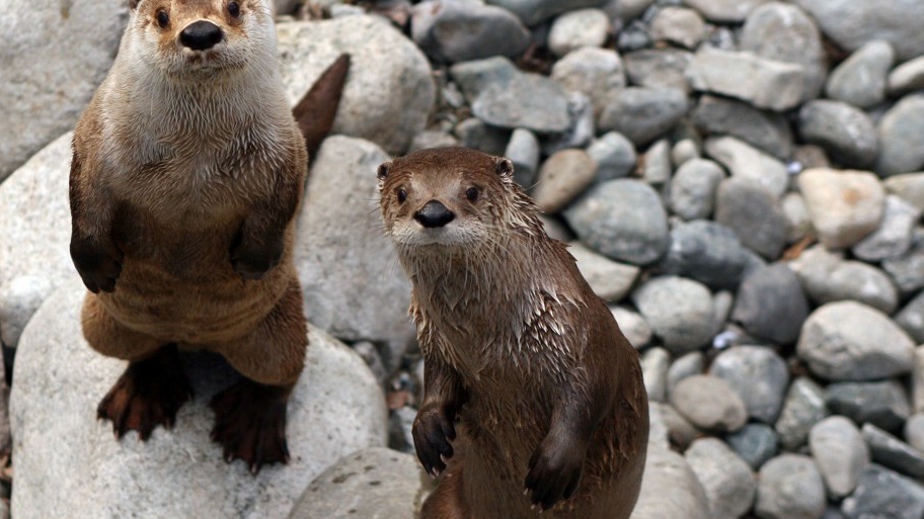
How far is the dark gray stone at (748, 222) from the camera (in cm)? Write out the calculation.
Edges: (719, 184), (785, 243)
Real size: about 35.0 cm
Apparent size = sqrt((785 - 719)^2 + (243 - 184)^2) = 89 px
Focal length: about 1230 px
Distance from the camera = focal length * real size / apparent size = 1230 * 35.0 / 89 = 483.7 cm
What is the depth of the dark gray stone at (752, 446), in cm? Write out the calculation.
Edges: (743, 426), (770, 458)
Real size: about 15.4 cm
Apparent size = sqrt((770 - 743)^2 + (458 - 426)^2) = 42 px
Distance from the camera = focal length * real size / apparent size = 1230 * 15.4 / 42 = 451.0 cm
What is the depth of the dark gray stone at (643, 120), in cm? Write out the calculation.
Edges: (599, 116), (683, 116)
Real size: about 34.0 cm
Apparent size = 683 - 599 = 84 px
Distance from the camera = focal length * real size / apparent size = 1230 * 34.0 / 84 = 497.9 cm
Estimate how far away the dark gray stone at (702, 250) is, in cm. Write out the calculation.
Edges: (670, 234), (757, 260)
Real size: about 35.2 cm
Apparent size = sqrt((757 - 670)^2 + (260 - 234)^2) = 91 px
Distance from the camera = focal length * real size / apparent size = 1230 * 35.2 / 91 = 475.8 cm
